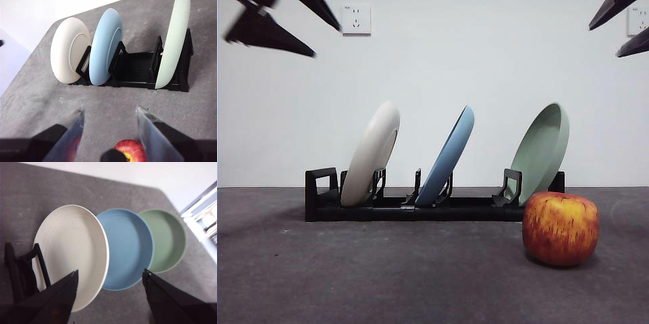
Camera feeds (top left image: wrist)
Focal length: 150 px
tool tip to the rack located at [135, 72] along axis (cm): 29.8
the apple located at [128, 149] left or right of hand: right
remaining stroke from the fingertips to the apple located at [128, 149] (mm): 92
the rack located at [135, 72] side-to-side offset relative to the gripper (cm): right: 7.1
